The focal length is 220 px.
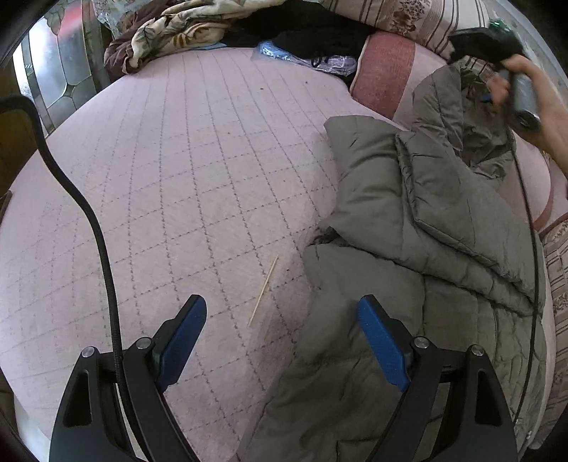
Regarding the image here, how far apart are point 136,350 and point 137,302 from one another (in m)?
0.086

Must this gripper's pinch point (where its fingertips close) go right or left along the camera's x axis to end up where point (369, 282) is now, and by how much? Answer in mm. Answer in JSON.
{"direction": "right", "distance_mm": 56}

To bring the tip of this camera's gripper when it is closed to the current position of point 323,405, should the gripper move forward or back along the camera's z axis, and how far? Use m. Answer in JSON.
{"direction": "back", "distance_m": 0.039}

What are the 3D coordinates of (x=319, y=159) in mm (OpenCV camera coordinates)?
(43, -90, 239)

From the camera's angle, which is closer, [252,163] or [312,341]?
[312,341]

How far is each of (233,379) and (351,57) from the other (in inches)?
24.00

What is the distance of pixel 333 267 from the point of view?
139 millimetres

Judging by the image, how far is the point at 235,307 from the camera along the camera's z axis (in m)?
0.146

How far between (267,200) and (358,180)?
0.082 m

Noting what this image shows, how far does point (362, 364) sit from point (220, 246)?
0.426 feet

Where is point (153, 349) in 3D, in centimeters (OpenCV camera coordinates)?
(-4.8, 4.2, 6.3)

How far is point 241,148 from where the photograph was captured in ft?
0.730

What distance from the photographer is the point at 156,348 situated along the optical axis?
0.209ft

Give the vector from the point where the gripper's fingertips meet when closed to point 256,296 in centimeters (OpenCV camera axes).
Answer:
(-1.9, 0.8, 2.3)

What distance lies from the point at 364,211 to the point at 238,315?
11.8cm

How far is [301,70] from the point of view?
35.8 cm

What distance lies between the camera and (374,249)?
0.145 m

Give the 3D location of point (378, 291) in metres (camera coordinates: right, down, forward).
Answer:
(0.062, 0.035, 0.127)

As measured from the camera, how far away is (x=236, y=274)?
158mm

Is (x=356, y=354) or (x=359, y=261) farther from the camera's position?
(x=359, y=261)

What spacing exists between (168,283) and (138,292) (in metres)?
0.026

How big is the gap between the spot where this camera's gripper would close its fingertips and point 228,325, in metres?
0.046

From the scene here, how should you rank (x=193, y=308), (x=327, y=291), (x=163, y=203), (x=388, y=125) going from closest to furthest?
(x=193, y=308), (x=327, y=291), (x=163, y=203), (x=388, y=125)

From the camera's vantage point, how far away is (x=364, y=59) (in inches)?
13.70

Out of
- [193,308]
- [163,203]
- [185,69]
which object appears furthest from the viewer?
[185,69]

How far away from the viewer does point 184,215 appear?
0.172 metres
